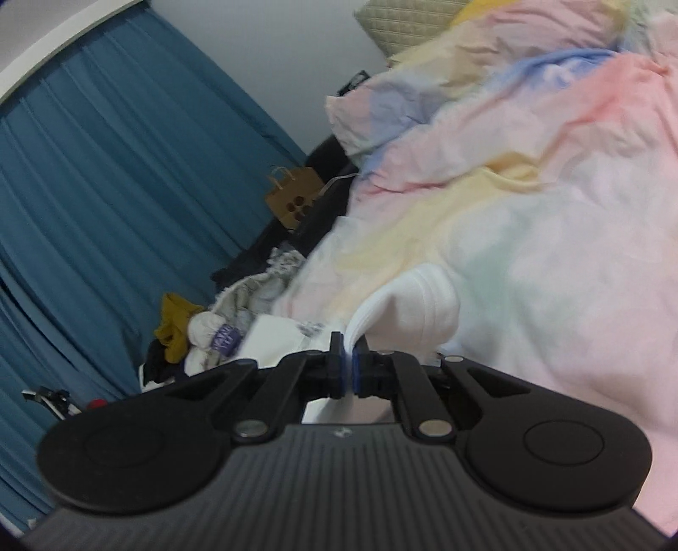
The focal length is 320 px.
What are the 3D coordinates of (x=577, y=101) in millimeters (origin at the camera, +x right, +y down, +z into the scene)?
(316, -225, 300)

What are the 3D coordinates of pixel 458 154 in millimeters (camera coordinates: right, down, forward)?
(190, -189, 491)

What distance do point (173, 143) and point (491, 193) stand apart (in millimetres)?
1723

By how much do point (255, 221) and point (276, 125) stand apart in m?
0.650

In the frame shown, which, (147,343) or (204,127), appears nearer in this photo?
(147,343)

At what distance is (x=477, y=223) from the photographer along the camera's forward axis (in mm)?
368

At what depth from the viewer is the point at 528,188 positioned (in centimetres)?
35.5

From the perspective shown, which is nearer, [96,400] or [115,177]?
[96,400]

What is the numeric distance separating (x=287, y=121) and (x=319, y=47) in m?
0.620

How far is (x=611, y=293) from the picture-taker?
18.8cm

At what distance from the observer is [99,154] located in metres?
1.257

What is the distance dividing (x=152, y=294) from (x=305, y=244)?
93.5 centimetres

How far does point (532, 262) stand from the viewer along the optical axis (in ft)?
0.893

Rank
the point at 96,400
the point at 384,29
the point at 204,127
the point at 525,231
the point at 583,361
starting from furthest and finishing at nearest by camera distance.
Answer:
1. the point at 204,127
2. the point at 96,400
3. the point at 384,29
4. the point at 525,231
5. the point at 583,361

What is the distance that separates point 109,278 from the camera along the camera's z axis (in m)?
1.278

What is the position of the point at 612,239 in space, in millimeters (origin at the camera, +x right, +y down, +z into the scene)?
(249, -25, 217)

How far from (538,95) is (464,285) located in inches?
12.94

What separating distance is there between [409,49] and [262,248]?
1.181 meters

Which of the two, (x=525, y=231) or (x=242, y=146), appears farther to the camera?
(x=242, y=146)

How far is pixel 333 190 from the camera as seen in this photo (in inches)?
44.78

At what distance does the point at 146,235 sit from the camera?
55.57 inches

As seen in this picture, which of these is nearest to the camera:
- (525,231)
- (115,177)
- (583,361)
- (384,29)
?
(583,361)

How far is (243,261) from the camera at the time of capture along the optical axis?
147.8cm
